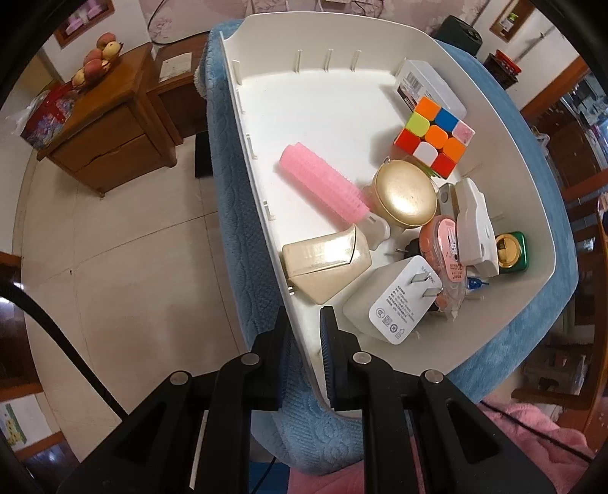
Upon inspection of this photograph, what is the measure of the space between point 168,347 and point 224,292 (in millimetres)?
325

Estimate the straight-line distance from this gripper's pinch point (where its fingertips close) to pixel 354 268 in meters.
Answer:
0.052

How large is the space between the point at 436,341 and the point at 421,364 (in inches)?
1.22

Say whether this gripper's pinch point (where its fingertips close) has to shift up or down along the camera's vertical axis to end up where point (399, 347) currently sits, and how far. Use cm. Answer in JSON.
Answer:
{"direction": "down", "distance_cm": 2.7}

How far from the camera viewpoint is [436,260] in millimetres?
148

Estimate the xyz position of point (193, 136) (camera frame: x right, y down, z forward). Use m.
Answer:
(-0.531, -0.570, 0.924)

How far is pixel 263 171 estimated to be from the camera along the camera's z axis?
0.191 meters

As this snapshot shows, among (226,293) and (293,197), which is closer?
(293,197)

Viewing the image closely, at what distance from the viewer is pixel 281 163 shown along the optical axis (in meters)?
0.181

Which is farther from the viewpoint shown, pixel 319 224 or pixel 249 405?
pixel 319 224

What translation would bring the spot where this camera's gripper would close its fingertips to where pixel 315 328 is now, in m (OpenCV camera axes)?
(0.009, 0.020, 0.040)

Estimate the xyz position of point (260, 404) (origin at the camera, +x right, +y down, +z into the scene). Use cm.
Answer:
(-1.4, 4.8, 6.3)

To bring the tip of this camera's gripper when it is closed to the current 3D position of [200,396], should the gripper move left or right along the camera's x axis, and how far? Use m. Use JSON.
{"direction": "left", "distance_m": 0.034}

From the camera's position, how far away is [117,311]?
72.5cm

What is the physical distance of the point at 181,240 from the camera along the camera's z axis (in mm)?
822

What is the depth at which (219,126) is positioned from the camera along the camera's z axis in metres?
0.199

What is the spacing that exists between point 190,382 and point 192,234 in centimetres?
87.7

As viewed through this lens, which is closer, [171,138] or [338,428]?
[338,428]

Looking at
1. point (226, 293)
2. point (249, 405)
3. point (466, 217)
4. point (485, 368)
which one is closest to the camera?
point (249, 405)

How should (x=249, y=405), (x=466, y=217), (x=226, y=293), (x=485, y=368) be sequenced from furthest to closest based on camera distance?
(x=226, y=293) > (x=485, y=368) > (x=466, y=217) > (x=249, y=405)

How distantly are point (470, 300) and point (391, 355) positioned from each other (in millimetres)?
96

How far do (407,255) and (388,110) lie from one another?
17.4cm

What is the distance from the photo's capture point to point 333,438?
15.6 cm

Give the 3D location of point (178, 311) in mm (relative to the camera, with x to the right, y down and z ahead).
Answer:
(-472, 212, 764)

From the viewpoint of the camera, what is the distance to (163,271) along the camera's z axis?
78.8 cm

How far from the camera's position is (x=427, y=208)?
154 mm

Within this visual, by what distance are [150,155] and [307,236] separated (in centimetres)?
96.5
